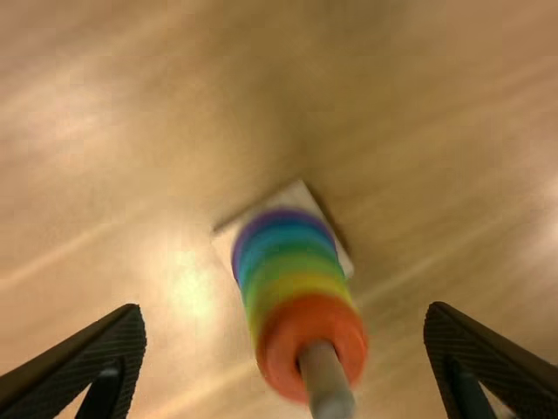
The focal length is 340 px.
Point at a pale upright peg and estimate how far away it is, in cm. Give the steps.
Position in the image: (323, 370)
Opposite edges: (307, 389), (346, 376)
Apparent size = √((346 − 307)² + (389 − 376)²) = 41 px
True size ≈ 1.3 cm
Depth = focal length × true size / apparent size = 340 × 1.3 / 41 = 10.8 cm
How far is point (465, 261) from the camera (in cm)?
30.1
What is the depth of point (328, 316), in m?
0.13
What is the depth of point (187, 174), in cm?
26.5
